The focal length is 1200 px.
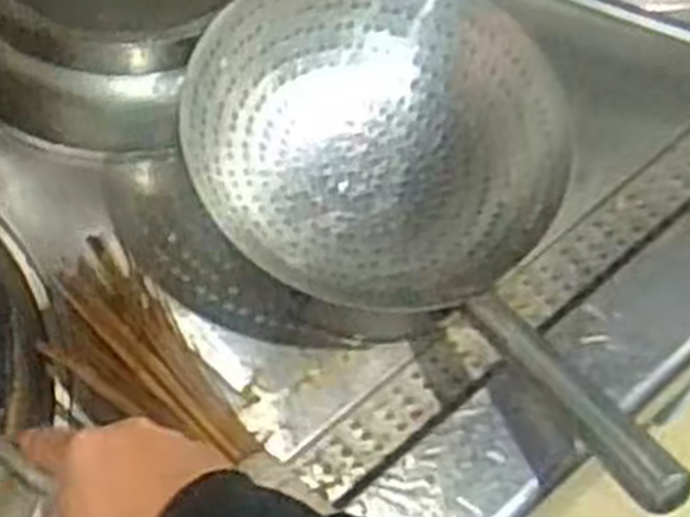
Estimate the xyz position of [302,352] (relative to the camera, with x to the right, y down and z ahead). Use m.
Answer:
(-0.034, 0.072, 0.925)

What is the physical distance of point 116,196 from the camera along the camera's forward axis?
974 mm

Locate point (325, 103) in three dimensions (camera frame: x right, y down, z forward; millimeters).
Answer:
(-19, -127, 1006)

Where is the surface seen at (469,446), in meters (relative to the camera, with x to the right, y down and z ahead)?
(0.081, 0.128, 0.843)

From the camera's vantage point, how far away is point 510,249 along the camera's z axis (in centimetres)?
95.8

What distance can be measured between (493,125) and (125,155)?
0.300m

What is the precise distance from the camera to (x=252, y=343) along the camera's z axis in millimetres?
930

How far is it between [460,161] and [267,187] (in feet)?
0.512

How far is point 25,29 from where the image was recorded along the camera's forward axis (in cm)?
99.8

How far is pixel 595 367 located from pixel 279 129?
1.006 ft

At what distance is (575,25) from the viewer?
1134 mm

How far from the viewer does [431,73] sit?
100.6cm

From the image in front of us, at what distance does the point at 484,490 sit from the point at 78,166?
42.9 cm

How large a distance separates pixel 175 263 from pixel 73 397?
14.4cm

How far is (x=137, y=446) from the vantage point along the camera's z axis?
0.538 m

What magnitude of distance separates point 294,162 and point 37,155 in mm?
219

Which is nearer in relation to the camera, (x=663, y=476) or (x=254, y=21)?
(x=663, y=476)

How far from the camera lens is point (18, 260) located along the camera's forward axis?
92.8 cm

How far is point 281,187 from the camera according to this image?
968 millimetres
